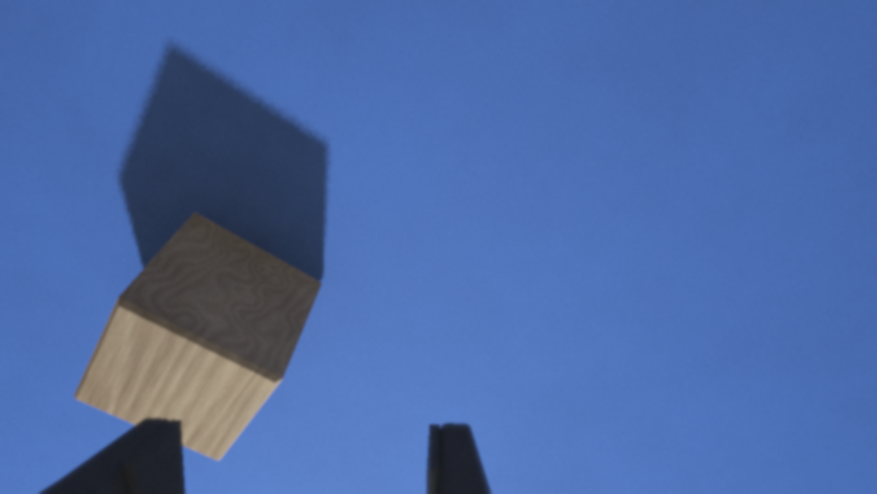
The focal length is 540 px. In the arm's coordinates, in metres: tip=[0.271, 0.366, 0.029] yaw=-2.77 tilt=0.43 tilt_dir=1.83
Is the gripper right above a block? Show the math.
Block: at (200, 336)
Going straight down, the gripper lands at: (379, 234)
Offset right in the image ~ -0.039 m
Offset up in the image ~ -0.005 m
Image right, in the arm's axes = (cos(yaw), sin(yaw)) = (cos(-2.77), sin(-2.77)) = (-0.932, -0.363)
Image up, in the arm's axes = (-sin(yaw), cos(yaw)) = (0.363, -0.932)
Move = offset right * image right + offset up * image up = -0.039 * (-0.932, -0.363) + (-0.005) * (0.363, -0.932) = (0.035, 0.019) m
Goal = tip + move = (0.271, 0.366) + (0.035, 0.019) = (0.306, 0.385) m
Distance to move = sqrt(0.035**2 + 0.019**2) = 0.040 m
Lined up (within 0.02 m)? 0.040 >= 0.02, so no
